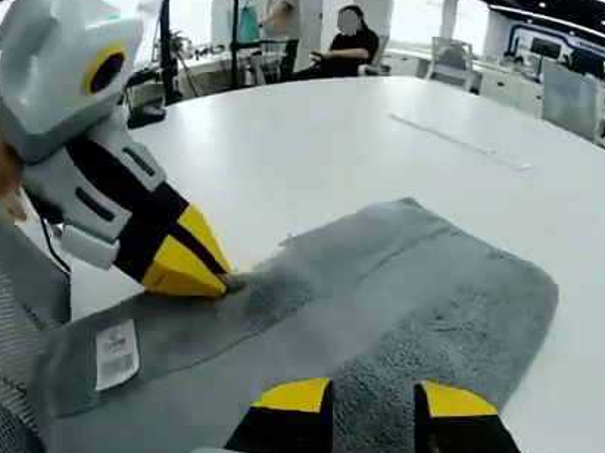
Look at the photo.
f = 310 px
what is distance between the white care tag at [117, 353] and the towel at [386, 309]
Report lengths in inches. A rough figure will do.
~7in
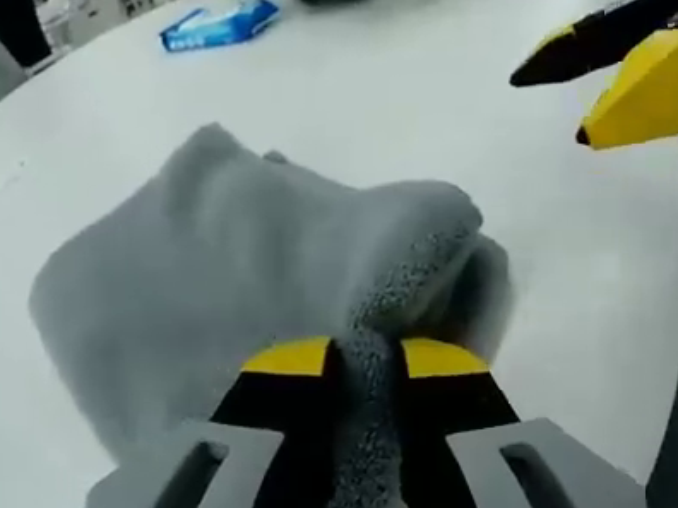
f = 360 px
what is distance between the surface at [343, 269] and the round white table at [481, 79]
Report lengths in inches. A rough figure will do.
~10in
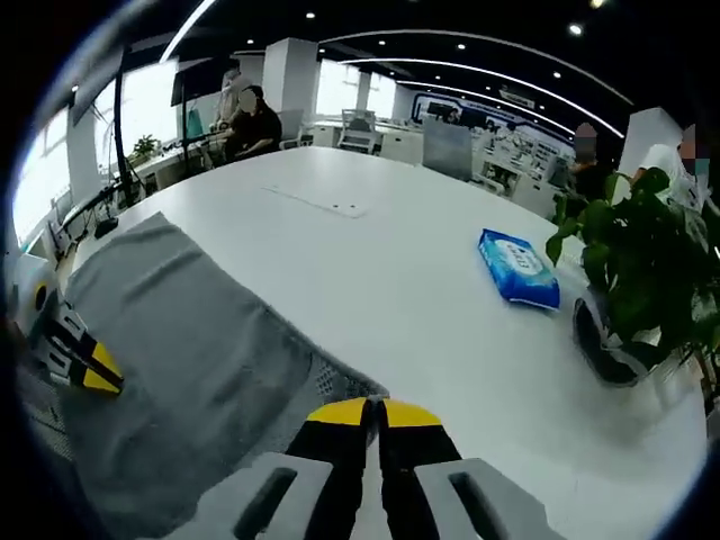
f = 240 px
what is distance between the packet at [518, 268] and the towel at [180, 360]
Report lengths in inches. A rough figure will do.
~17in
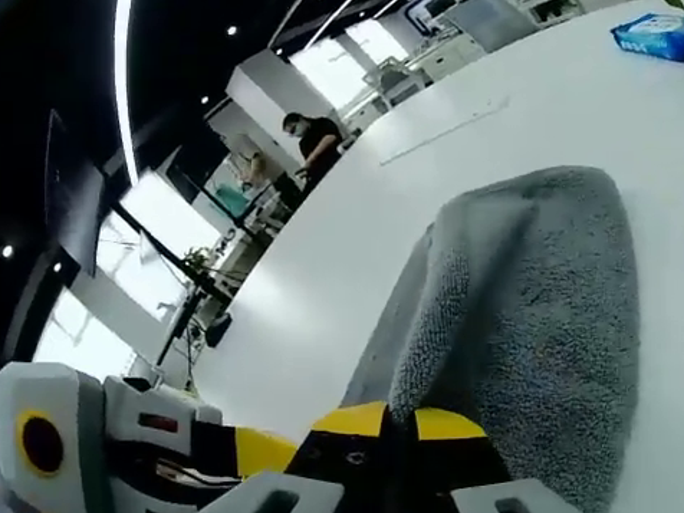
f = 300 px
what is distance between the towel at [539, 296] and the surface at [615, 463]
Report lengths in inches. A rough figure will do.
~4in
